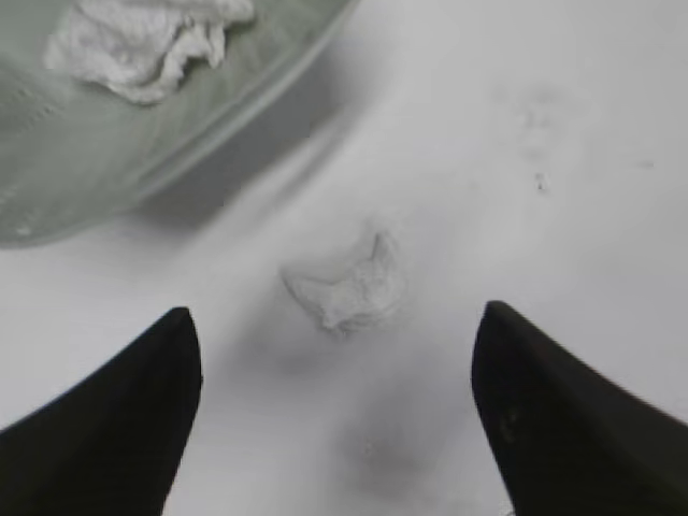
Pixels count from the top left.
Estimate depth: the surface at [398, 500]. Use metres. It's about 0.234 m away.
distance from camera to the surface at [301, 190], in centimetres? 21.0 cm or so.
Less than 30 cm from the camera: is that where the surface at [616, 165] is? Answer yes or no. yes
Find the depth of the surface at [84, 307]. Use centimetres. I'd estimate 21.0 cm.
